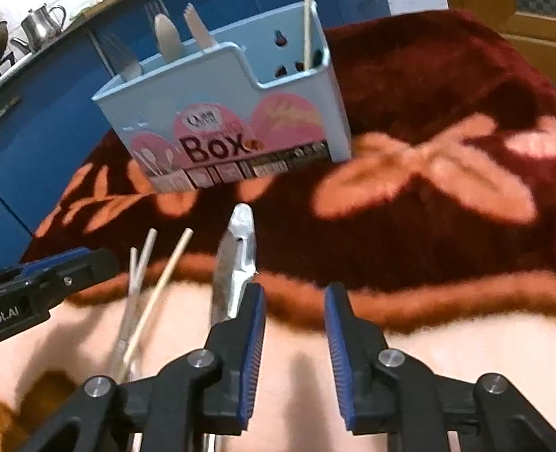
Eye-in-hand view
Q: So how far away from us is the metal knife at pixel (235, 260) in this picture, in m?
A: I'd estimate 0.208 m.
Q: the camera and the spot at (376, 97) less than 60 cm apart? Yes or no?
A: yes
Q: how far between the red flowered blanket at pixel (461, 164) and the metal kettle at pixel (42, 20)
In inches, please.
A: About 47.0 in.
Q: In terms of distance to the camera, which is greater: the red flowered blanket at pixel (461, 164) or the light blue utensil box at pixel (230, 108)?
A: I think the light blue utensil box.
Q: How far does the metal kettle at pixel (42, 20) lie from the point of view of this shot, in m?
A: Depth: 0.759 m.
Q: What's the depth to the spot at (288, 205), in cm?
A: 23.1 cm from the camera.
